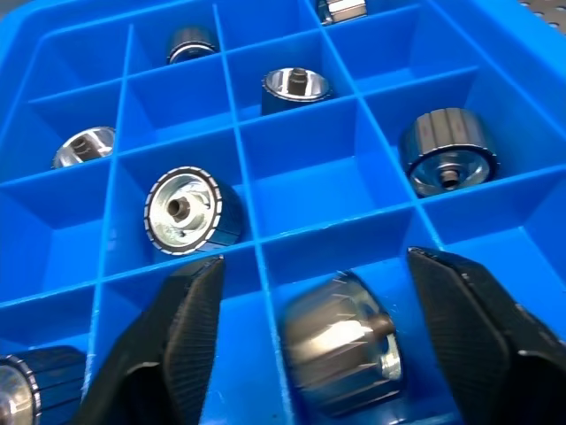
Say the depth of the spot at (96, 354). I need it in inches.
~3.9 inches
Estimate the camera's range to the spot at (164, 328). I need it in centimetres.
~6.7 centimetres
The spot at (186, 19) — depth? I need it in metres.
~0.198 metres
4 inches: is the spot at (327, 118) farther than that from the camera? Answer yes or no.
yes
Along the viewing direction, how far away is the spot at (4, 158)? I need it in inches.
~5.8 inches
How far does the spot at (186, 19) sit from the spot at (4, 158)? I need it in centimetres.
~12.0 centimetres
